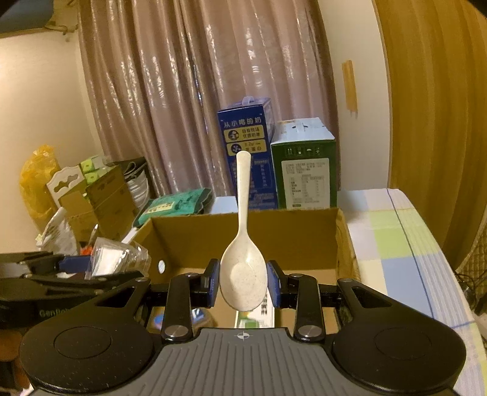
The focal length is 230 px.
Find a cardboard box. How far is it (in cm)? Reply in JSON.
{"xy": [303, 147], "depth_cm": 40.5}
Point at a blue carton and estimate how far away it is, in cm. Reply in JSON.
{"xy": [246, 122], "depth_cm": 41.2}
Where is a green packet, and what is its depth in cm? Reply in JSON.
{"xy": [190, 202], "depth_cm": 61.9}
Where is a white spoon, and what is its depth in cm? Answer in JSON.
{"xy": [242, 264], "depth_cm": 13.0}
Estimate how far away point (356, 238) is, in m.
0.44
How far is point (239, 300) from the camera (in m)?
0.12
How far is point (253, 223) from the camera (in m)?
0.36
